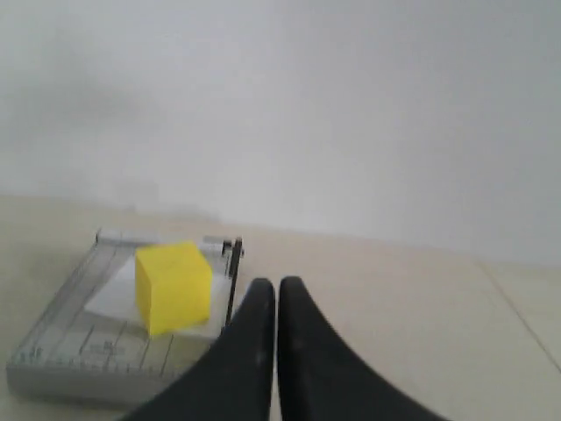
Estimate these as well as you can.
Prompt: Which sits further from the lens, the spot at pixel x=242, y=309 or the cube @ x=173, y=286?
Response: The cube @ x=173, y=286.

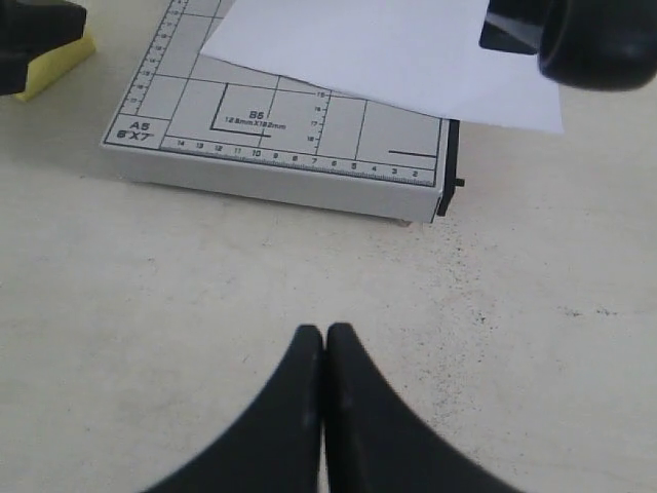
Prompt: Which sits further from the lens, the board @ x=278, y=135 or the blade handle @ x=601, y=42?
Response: The board.

